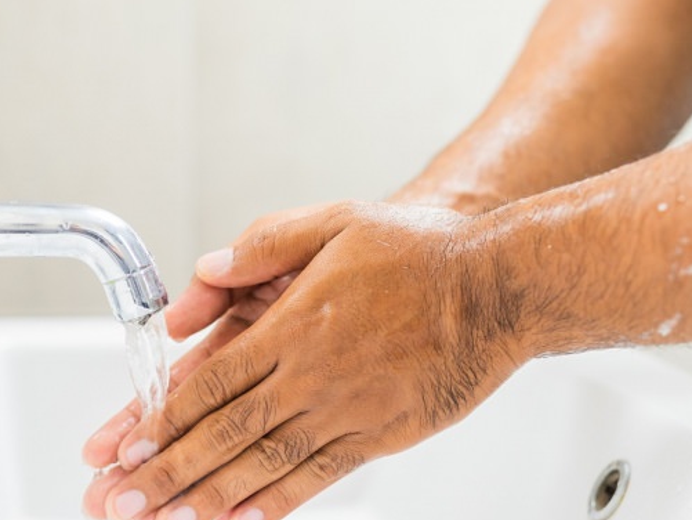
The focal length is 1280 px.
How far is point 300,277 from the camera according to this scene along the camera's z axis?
63cm

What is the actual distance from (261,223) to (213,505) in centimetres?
20

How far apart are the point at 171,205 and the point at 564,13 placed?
41cm

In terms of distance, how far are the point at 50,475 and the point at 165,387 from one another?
0.26 metres

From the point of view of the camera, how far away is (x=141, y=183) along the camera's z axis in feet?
3.82

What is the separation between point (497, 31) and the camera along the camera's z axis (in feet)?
4.31

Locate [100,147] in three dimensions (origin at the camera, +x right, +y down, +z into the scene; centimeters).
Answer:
(-22, -10, 115)

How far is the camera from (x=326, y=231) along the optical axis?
0.66 m

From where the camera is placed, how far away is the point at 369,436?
620 mm

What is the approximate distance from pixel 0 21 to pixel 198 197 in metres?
0.27

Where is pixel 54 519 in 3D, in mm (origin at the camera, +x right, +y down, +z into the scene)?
(-197, 175, 860)

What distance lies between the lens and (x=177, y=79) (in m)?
1.16

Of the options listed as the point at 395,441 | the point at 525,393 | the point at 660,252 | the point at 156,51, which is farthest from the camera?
the point at 156,51

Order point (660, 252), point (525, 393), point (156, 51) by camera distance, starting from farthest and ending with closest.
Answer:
point (156, 51) > point (525, 393) > point (660, 252)

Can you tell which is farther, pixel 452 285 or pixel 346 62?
pixel 346 62

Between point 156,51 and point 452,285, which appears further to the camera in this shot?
point 156,51

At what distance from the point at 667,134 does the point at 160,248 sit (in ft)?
1.56

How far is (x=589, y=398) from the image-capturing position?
32.1 inches

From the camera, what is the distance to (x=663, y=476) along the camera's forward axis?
708 millimetres

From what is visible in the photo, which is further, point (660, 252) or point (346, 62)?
point (346, 62)

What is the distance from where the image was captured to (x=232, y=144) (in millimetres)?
1273

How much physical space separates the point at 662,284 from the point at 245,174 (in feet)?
2.62

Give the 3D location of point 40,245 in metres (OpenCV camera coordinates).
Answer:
(-0.14, -0.01, 0.60)
